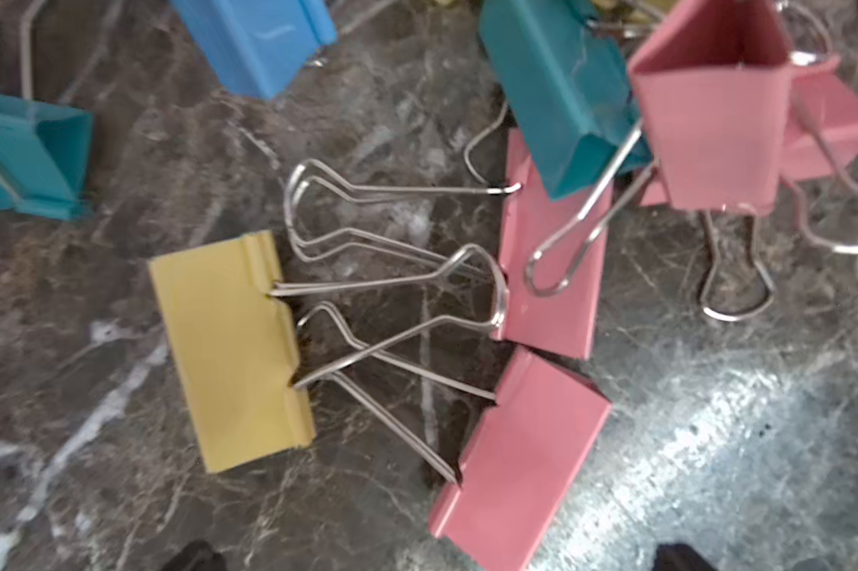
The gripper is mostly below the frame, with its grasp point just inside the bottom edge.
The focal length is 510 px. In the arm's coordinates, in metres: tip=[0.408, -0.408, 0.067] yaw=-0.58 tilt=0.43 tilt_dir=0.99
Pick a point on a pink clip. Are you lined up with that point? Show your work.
Pink clip: at (521, 464)
Going straight down, the gripper lands at: (437, 479)
Offset right in the image ≈ 0.021 m
Offset up in the image ≈ 0.005 m
Image right, in the arm's axes = (cos(yaw), sin(yaw)) = (cos(-0.58), sin(-0.58)) = (0.836, -0.548)
Image up, in the arm's axes = (-sin(yaw), cos(yaw)) = (0.548, 0.836)
Move = offset right × image right + offset up × image up = 0.021 × (0.836, -0.548) + 0.005 × (0.548, 0.836) = (0.020, -0.007) m
Goal = tip + move = (0.408, -0.408) + (0.020, -0.007) = (0.428, -0.415) m
Distance to move = √(0.020² + (-0.007)²) = 0.021 m
Lined up (within 0.02 m)? 0.021 ≥ 0.02, so no
